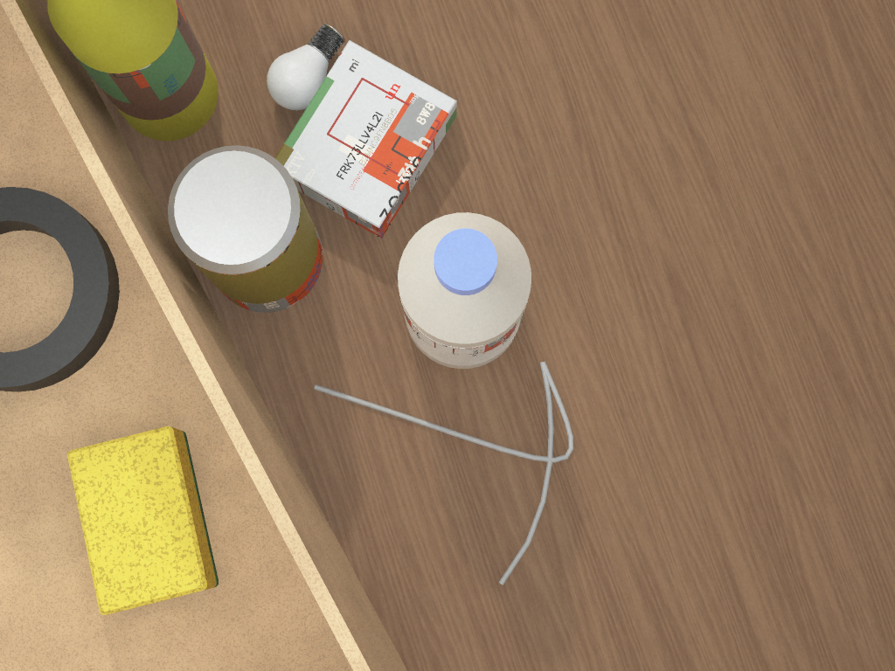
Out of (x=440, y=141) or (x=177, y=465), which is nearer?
(x=177, y=465)

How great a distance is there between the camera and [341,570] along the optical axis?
0.661 m

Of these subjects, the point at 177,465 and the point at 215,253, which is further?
the point at 177,465

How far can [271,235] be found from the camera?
2.073ft

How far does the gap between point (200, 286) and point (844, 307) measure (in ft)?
1.235

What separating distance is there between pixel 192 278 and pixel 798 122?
36.9 cm

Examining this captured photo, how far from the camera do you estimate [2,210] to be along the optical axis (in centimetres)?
73.2

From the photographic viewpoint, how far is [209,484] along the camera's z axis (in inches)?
28.83

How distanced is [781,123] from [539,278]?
0.174m

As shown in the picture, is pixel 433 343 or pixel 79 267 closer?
pixel 433 343

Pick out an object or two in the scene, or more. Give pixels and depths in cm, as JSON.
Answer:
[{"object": "box", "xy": [366, 138], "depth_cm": 73.5}, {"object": "can", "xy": [246, 228], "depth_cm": 63.2}]

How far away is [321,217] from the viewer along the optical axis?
758 millimetres

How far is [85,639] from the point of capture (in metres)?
0.720

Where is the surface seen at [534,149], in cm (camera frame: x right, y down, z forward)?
(5.2, -11.1, 76.4)

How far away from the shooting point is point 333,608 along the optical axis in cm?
55.8

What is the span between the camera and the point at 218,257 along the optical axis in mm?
630

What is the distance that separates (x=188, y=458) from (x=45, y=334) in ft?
0.374

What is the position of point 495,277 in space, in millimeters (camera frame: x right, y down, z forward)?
(23, -28, 622)
